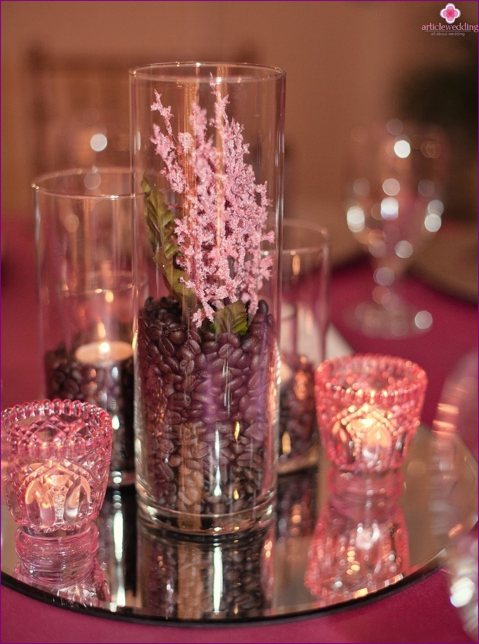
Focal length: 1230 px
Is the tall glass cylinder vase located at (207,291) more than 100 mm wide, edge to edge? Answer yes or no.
No.
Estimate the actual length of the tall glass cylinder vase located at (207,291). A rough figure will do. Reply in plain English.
241 mm, roughly.
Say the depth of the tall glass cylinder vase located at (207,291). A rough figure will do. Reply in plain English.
It's 624 mm away.
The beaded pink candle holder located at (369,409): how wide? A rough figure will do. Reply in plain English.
It's about 60 mm across.
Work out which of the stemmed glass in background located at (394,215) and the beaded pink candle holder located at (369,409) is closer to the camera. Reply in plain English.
The beaded pink candle holder is nearer.
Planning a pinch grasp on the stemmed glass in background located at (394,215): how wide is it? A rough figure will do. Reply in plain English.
Close to 81 mm.
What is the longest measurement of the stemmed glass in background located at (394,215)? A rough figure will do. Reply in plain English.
Roughly 185 mm at its longest.
